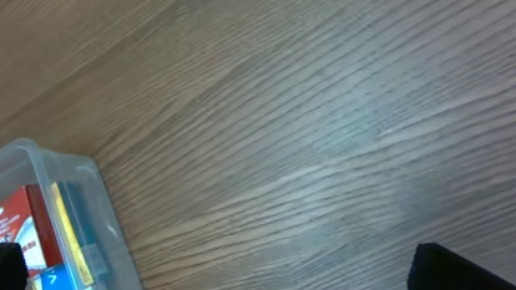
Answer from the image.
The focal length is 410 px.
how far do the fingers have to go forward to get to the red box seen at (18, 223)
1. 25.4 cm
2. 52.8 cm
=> 1
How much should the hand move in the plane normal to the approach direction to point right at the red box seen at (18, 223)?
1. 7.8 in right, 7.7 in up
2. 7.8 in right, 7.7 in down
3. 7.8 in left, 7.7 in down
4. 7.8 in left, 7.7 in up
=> 3
